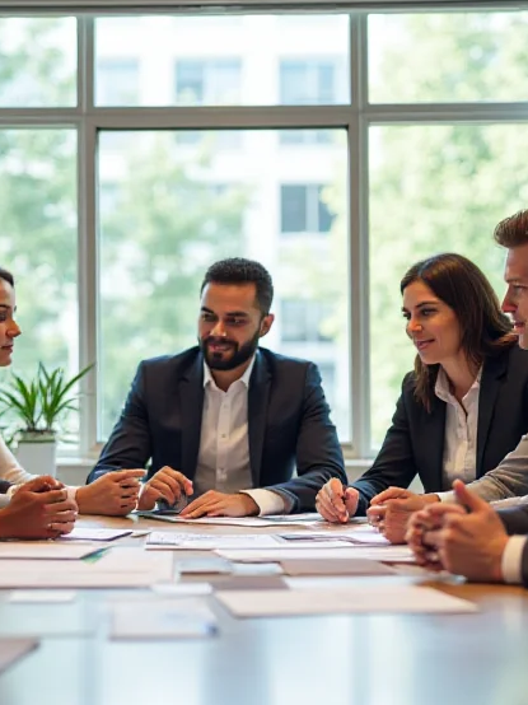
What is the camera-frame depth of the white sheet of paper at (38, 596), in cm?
172.3
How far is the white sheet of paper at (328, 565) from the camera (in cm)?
204.3
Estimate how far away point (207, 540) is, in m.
2.480
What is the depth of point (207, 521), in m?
3.023
